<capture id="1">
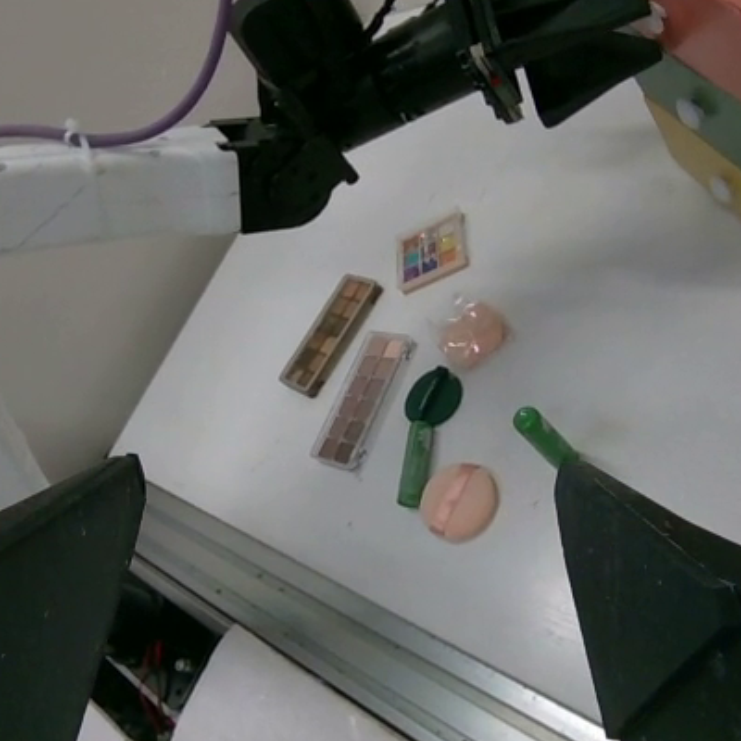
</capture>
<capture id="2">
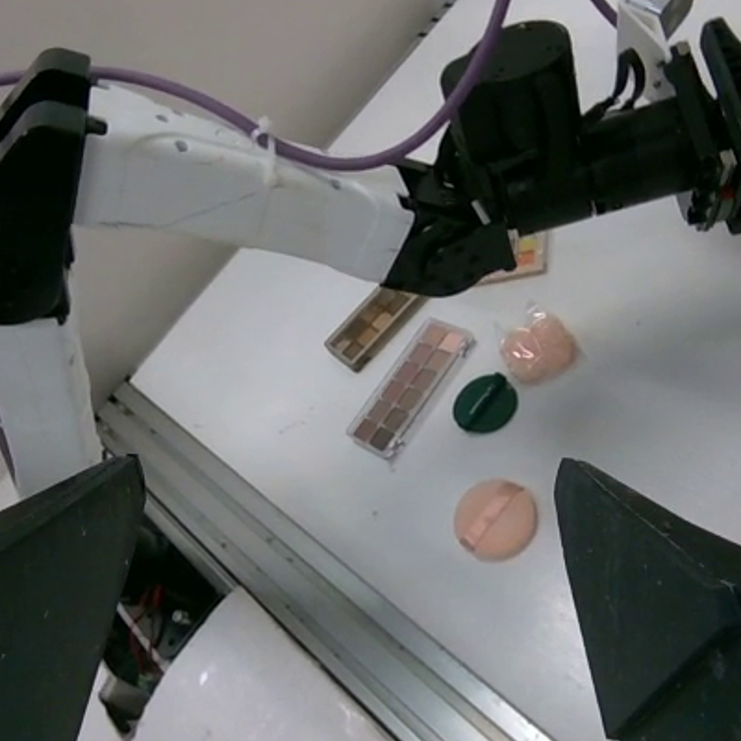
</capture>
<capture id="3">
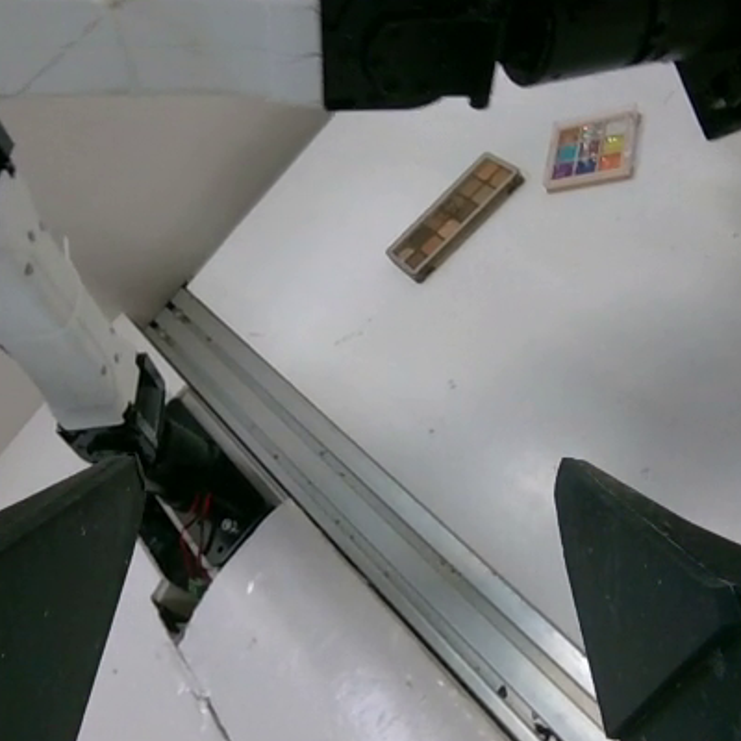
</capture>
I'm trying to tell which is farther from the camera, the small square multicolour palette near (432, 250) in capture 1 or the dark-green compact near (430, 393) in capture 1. The small square multicolour palette is the more distant one.
